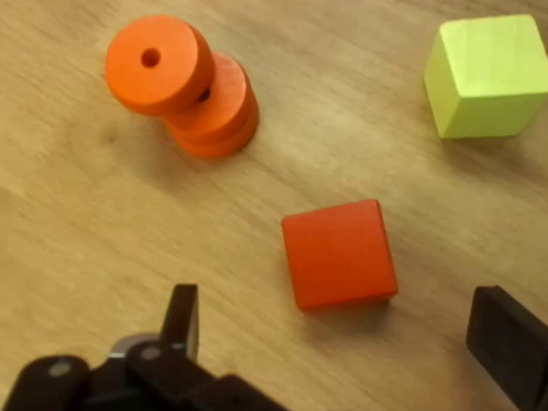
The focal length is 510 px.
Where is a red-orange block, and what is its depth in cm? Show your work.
Location: (335, 236)
Endpoints: (289, 267), (388, 247)
Span in the image = sqrt((388 - 289)^2 + (267 - 247)^2) = 101 px
Physical span: about 3.2 cm
Depth = focal length * physical span / span in the image = 510 * 3.2 / 101 = 16.2 cm
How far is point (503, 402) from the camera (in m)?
0.173
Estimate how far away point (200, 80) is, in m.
0.182
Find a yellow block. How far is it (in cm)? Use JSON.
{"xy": [489, 79], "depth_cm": 16.1}
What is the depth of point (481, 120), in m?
0.177
